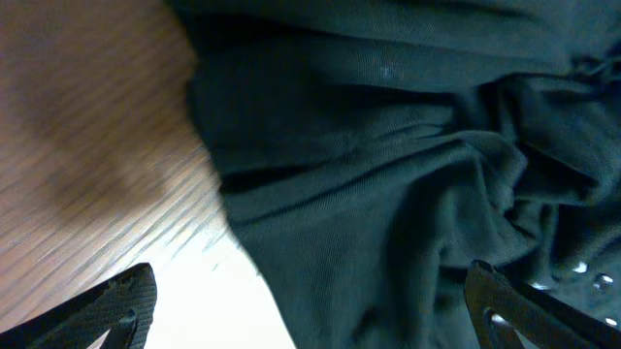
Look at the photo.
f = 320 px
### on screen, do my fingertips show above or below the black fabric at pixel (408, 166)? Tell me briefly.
The fingertips appear below the black fabric at pixel (408, 166) in the picture.

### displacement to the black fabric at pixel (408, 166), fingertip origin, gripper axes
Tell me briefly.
The move is 5.2 centimetres to the right, 0.7 centimetres up and 7.9 centimetres forward.

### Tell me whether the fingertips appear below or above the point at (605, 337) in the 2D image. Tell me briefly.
In the 2D image, the fingertips are above the point at (605, 337).

